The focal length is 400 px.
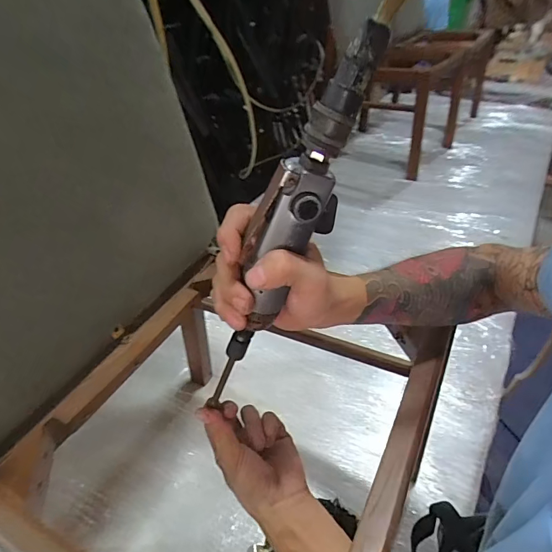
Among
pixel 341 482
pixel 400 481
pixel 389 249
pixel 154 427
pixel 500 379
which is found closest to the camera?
pixel 400 481

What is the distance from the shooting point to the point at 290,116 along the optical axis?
8.328ft

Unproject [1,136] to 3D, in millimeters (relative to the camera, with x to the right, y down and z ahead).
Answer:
(-245, -124, 360)

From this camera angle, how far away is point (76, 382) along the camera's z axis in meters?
0.458

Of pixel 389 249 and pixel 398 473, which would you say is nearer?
pixel 398 473

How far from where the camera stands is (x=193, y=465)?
0.768 metres

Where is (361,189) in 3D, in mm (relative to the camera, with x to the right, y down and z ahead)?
(330, -332, 1556)

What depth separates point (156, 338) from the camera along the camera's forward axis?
526 millimetres

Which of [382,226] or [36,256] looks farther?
[382,226]

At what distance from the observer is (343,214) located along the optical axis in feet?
4.706

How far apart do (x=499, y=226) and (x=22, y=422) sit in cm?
143.7

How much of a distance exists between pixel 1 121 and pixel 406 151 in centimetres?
179.0

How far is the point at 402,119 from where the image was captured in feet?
6.974

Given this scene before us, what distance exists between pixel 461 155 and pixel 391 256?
31.36 inches

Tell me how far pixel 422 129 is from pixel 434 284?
5.427ft

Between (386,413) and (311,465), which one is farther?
(386,413)

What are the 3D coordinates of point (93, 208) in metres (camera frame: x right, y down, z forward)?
(-0.200, -0.074, 0.443)

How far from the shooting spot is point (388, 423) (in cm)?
82.0

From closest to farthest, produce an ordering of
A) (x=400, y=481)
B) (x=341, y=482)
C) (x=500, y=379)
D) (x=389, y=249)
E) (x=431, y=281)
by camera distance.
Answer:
(x=400, y=481)
(x=431, y=281)
(x=341, y=482)
(x=500, y=379)
(x=389, y=249)

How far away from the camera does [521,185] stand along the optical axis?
1.643 meters

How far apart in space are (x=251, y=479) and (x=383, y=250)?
3.424 ft

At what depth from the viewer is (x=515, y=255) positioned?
388mm

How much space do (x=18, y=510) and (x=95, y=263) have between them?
24.3 centimetres
